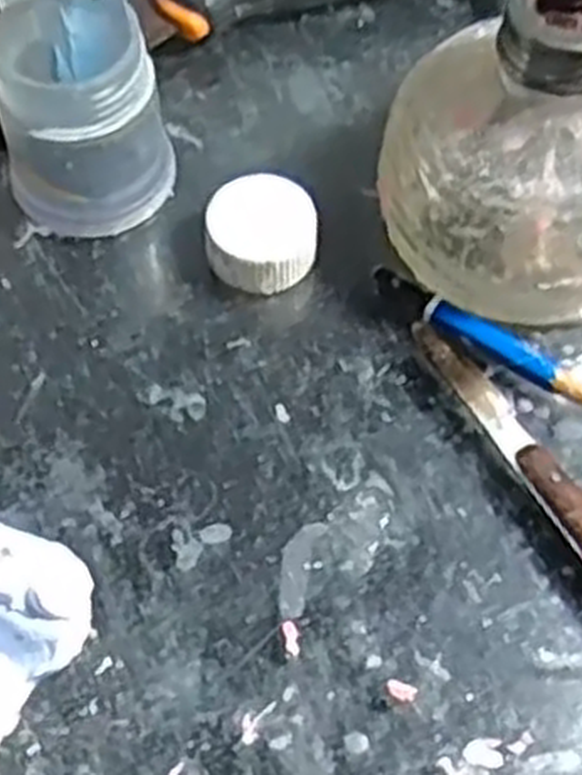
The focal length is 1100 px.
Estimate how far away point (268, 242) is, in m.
0.279
